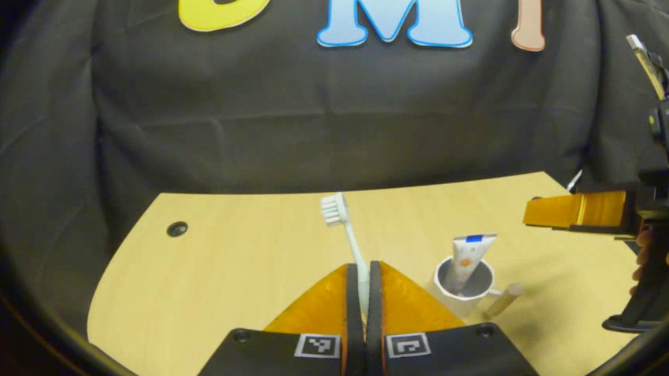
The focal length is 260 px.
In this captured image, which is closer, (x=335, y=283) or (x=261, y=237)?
(x=335, y=283)

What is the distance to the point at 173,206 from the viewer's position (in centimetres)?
60.7

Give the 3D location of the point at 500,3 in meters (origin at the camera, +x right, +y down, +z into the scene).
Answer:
(0.466, -0.590, 0.410)

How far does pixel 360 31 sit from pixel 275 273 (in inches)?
25.24

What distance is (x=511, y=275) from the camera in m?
0.363

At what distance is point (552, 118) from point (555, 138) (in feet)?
0.330

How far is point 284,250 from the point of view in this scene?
18.67 inches

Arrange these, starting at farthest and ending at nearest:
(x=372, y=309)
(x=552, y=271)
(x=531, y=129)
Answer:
(x=531, y=129) → (x=552, y=271) → (x=372, y=309)

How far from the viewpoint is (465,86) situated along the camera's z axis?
579 mm

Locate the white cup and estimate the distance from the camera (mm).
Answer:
(464, 290), 327 mm

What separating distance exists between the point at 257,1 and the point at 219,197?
0.602m

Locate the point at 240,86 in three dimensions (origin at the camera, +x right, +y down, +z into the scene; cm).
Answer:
(-25.9, -29.8, 59.0)

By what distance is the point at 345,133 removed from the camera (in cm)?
66.4

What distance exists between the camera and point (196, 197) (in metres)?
0.648

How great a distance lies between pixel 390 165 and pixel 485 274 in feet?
1.552

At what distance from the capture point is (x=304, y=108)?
63.1cm

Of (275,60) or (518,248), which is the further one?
(275,60)

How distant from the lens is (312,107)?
24.76 inches
